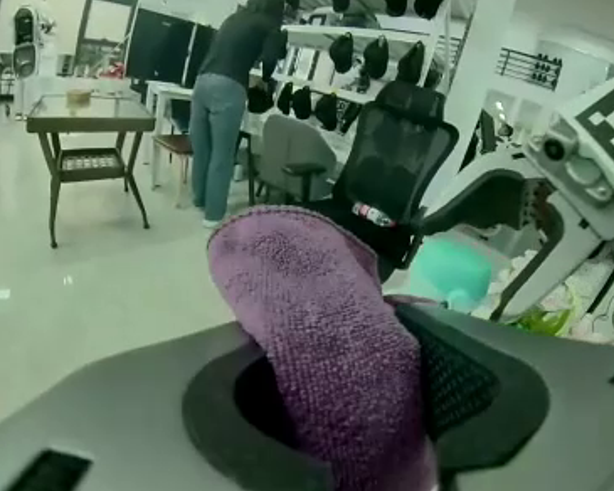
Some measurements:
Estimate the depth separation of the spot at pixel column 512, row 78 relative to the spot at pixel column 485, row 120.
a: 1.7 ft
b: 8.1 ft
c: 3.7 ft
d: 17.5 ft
b
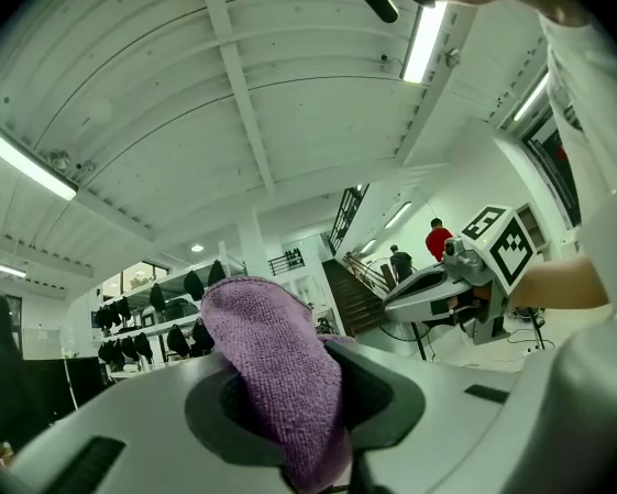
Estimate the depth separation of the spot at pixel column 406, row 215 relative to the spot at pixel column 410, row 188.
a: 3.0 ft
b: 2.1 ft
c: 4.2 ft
b
